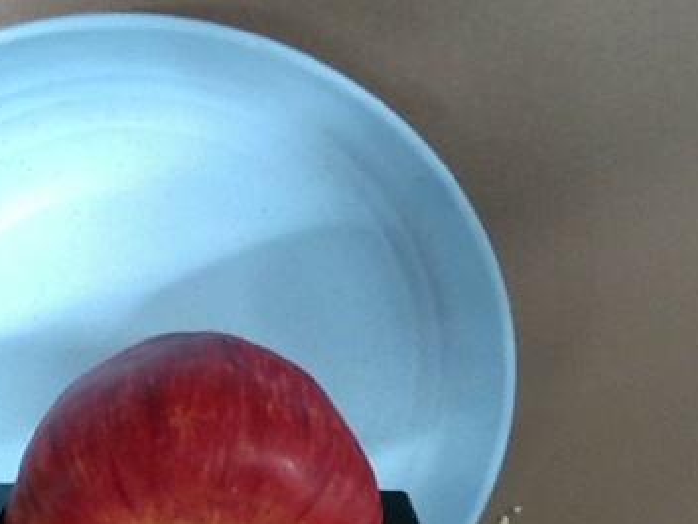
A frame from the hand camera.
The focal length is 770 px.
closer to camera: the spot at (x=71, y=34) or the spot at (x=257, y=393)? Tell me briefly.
It's the spot at (x=257, y=393).
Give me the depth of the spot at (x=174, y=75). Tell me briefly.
It's 178 millimeters away.
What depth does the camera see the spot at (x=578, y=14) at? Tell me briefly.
Depth: 215 millimeters.
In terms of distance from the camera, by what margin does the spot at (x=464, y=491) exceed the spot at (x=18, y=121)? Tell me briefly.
by 46 millimeters
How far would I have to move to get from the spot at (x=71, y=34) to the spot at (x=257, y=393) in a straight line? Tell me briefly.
Around 94 millimeters, point to point.
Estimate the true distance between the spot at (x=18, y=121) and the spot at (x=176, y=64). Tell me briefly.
That's roughly 41 millimeters.
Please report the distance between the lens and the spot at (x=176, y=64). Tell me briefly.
I'd estimate 175 millimeters.
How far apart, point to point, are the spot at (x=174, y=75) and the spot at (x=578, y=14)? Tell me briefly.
approx 111 millimeters
